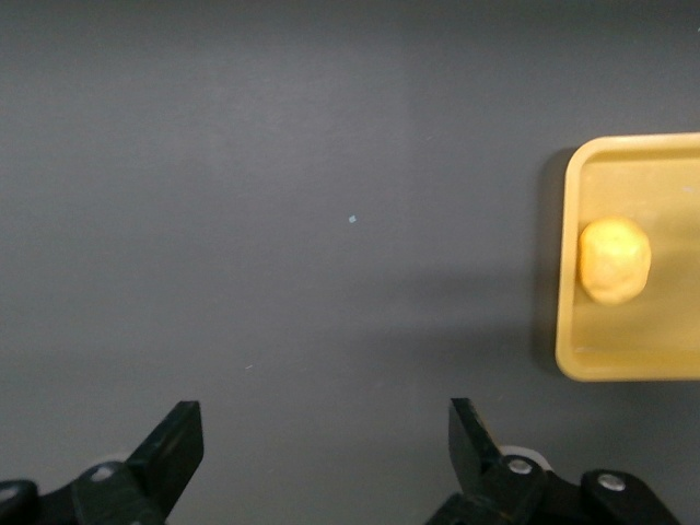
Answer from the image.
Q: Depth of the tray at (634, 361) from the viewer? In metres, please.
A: roughly 0.478 m
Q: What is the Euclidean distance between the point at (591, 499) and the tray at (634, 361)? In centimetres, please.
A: roughly 47.1 cm
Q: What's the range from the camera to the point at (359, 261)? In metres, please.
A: roughly 0.486 m
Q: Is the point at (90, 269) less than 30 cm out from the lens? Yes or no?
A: no
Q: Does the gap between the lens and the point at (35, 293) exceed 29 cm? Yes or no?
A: yes
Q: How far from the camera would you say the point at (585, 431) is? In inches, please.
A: roughly 20.2 in
